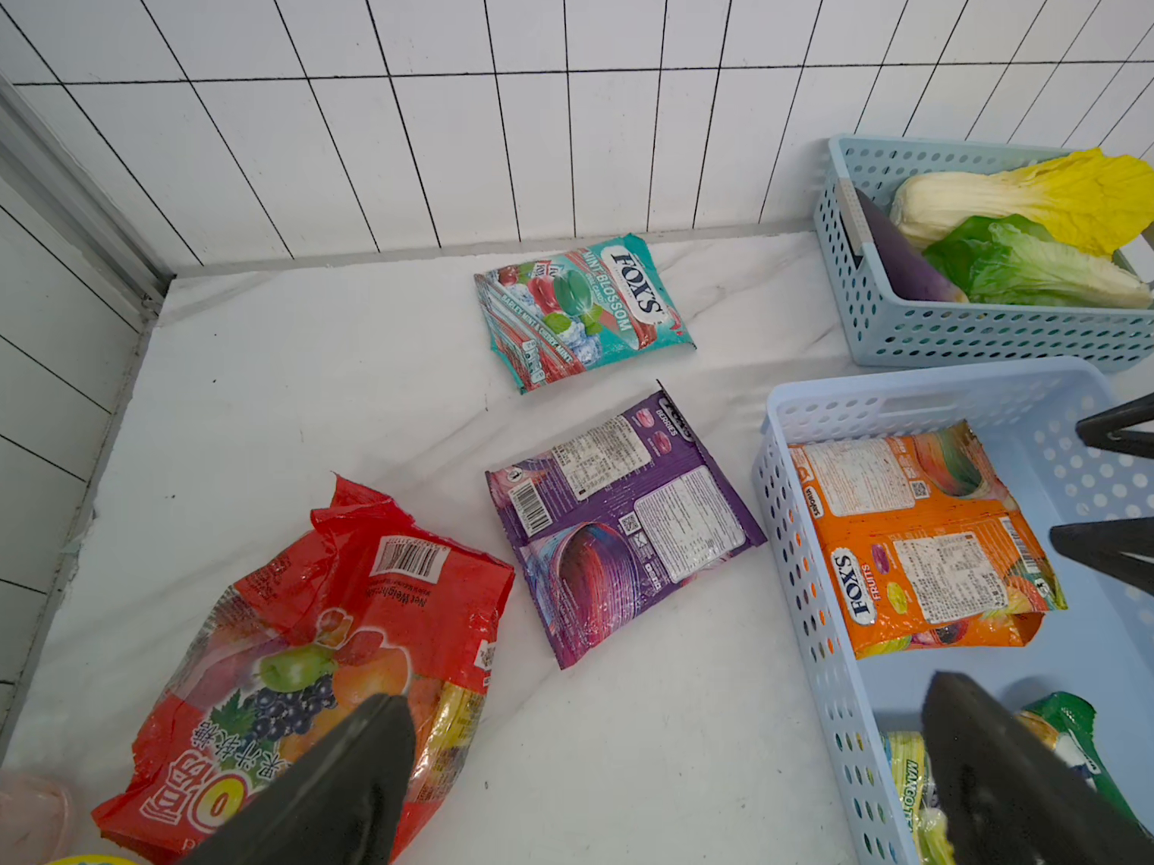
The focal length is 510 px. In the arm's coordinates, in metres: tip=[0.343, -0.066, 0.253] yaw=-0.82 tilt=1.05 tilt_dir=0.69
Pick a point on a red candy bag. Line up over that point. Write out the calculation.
Red candy bag: pixel (372, 610)
Going straight down, the gripper lands at: (597, 754)
Offset right in the image ≈ -0.124 m
Offset up in the image ≈ 0.061 m
Image right, in the arm's axes = (cos(yaw), sin(yaw)) = (cos(-0.82), sin(-0.82)) = (0.682, -0.731)
Image up, in the arm's axes = (-sin(yaw), cos(yaw)) = (0.731, 0.682)
Move = offset right * image right + offset up * image up = -0.124 * (0.682, -0.731) + 0.061 * (0.731, 0.682) = (-0.040, 0.132) m
New position = tip + move = (0.343, -0.066) + (-0.040, 0.132) = (0.303, 0.066) m
Distance to move = sqrt((-0.040)^2 + 0.132^2) = 0.138 m
Lined up already (within 0.02 m)? 0.138 >= 0.02, so no
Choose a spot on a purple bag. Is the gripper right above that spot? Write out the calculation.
Purple bag: pixel (621, 511)
Going straight down, the gripper lands at: (597, 754)
Offset right in the image ≈ 0.011 m
Offset up in the image ≈ 0.129 m
Image right, in the arm's axes = (cos(yaw), sin(yaw)) = (cos(-0.82), sin(-0.82)) = (0.682, -0.731)
Image up, in the arm's axes = (-sin(yaw), cos(yaw)) = (0.731, 0.682)
Move = offset right * image right + offset up * image up = 0.011 * (0.682, -0.731) + 0.129 * (0.731, 0.682) = (0.102, 0.080) m
New position = tip + move = (0.343, -0.066) + (0.102, 0.080) = (0.445, 0.014) m
Distance to move = sqrt(0.102^2 + 0.080^2) = 0.130 m
Lined up (within 0.02 m)? 0.130 >= 0.02, so no
